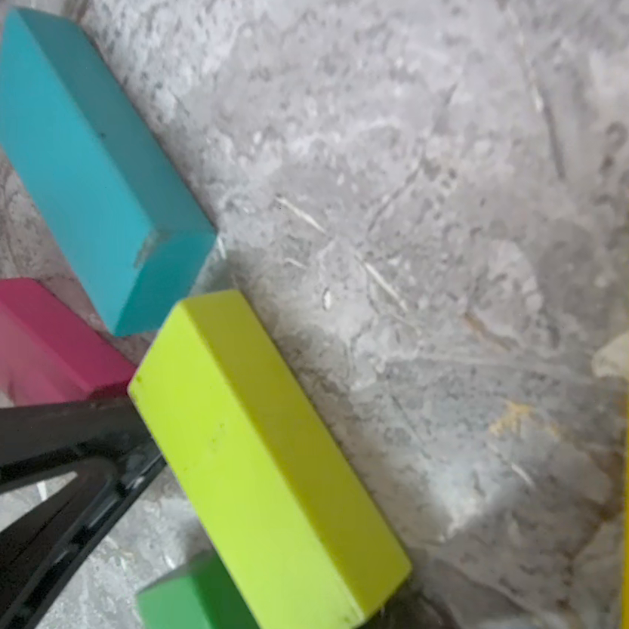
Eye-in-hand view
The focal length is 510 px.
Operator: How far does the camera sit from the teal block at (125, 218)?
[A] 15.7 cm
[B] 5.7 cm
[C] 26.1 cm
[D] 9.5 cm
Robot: [D]
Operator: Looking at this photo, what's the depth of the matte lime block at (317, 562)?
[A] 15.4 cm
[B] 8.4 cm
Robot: [B]
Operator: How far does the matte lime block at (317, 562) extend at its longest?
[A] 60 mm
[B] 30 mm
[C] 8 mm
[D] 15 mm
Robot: [A]
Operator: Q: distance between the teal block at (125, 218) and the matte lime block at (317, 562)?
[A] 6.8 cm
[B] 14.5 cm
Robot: [A]
